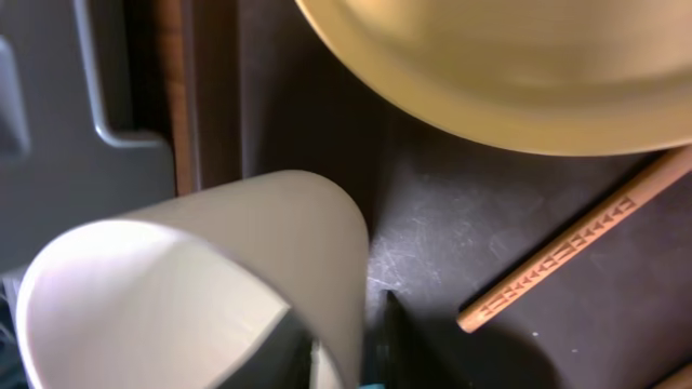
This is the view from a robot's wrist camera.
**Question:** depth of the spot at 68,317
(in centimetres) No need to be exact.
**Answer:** 8 cm.

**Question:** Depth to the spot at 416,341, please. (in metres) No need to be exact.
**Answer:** 0.07 m.

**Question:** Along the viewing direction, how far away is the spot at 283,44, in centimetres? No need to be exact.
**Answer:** 13 cm.

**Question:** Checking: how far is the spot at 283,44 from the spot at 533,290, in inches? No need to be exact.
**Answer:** 5 in.

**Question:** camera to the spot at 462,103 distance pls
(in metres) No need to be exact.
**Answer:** 0.12 m.

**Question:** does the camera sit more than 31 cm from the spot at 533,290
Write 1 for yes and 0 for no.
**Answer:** 0

